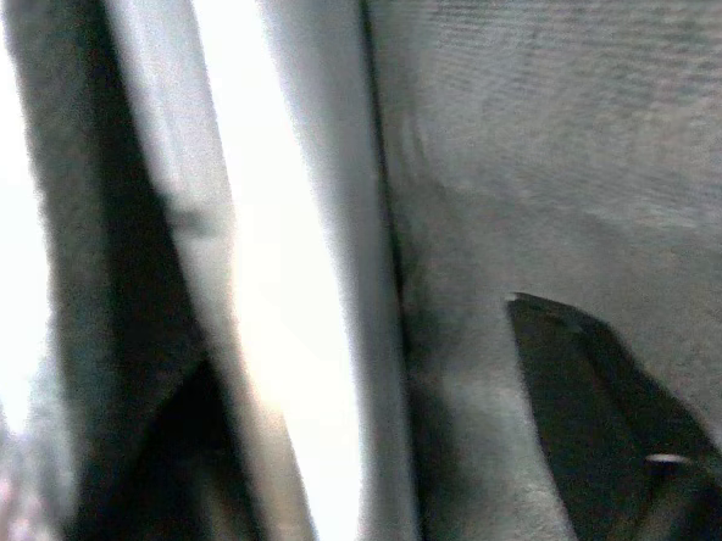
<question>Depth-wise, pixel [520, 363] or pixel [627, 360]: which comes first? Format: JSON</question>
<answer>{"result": "pixel [627, 360]"}</answer>
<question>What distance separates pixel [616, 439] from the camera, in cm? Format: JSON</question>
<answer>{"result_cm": 6.3}</answer>
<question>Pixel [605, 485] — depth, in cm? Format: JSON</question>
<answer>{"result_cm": 6.7}</answer>
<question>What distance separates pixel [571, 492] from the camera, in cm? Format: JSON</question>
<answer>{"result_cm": 7.3}</answer>
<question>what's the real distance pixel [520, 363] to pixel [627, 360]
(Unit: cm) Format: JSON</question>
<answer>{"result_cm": 3.3}</answer>
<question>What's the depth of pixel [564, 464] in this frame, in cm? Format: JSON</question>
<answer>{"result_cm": 7.4}</answer>
